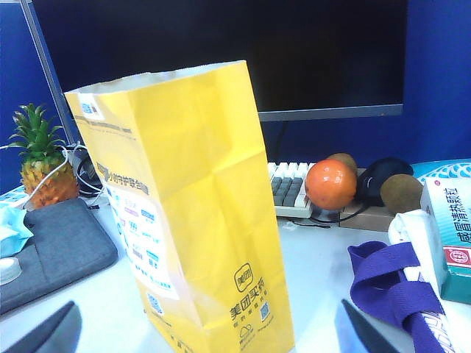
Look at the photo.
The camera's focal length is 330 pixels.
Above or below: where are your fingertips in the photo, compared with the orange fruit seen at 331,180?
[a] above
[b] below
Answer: b
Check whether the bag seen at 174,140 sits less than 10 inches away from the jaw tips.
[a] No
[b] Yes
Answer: b
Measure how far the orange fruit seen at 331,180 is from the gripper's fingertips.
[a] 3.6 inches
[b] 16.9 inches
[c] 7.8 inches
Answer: b
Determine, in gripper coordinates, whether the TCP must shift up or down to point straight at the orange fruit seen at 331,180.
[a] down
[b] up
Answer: a
